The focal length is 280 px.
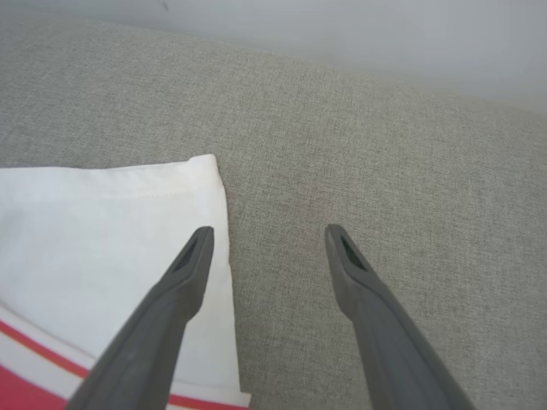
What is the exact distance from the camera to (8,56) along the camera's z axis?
20.5cm

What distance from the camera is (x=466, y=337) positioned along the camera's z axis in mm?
134

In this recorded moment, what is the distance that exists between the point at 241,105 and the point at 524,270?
0.200 metres

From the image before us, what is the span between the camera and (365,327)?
0.070 metres

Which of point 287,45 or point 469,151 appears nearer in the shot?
point 469,151

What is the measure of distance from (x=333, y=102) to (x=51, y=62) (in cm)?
20.2

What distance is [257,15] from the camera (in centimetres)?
33.8

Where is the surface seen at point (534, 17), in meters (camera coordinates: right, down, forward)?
(0.262, -0.188, 0.273)

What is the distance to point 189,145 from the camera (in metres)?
0.174

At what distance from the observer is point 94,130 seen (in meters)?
0.176

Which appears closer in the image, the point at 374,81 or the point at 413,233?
the point at 413,233

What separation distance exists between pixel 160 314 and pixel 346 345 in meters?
0.096

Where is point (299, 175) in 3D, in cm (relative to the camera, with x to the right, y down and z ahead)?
(1.6, -1.8, 16.9)

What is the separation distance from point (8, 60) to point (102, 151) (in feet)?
0.391

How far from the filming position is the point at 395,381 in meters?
0.055

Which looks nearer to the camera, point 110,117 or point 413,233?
point 413,233

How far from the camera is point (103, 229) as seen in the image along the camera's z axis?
14.7 centimetres

